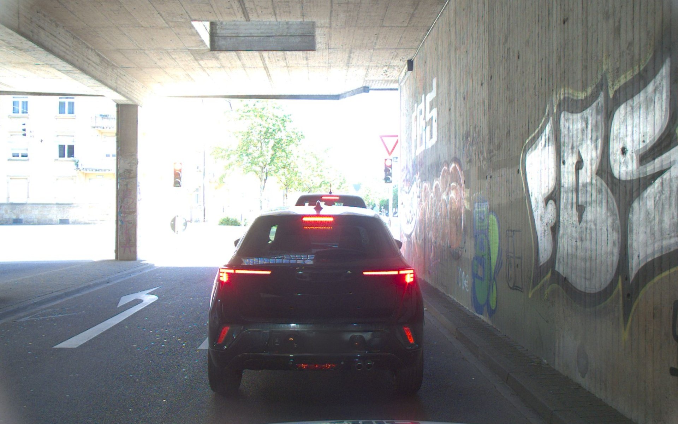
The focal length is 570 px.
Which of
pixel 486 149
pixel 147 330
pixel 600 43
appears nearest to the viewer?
pixel 600 43

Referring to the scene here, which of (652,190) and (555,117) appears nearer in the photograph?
(652,190)

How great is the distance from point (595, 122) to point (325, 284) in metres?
2.53

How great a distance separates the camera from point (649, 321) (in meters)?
3.89

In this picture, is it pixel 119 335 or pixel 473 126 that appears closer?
pixel 119 335

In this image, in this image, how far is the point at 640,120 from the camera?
13.1ft

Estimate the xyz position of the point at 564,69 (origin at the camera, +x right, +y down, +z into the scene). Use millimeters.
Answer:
(2022, -1216, 5234)

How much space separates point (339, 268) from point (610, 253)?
6.92ft

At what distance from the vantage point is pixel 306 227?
4.72m

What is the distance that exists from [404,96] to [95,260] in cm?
974

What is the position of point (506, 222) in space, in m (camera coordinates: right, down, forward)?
(1.95, 0.16, 6.87)

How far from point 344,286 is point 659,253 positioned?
7.03 ft

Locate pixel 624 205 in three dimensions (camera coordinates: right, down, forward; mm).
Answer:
(2079, -21, 4230)

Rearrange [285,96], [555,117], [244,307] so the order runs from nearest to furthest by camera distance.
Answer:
1. [244,307]
2. [555,117]
3. [285,96]

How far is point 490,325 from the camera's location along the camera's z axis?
7.17 m

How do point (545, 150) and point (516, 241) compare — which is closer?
point (545, 150)

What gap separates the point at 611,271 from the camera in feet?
14.3

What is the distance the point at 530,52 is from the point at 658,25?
2328 millimetres

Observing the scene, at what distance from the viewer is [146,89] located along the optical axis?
1600 centimetres

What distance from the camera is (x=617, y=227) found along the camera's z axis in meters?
4.31

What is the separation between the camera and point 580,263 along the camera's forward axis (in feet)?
16.1

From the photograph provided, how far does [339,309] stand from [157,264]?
11.8 m

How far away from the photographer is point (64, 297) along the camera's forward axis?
9.45 m
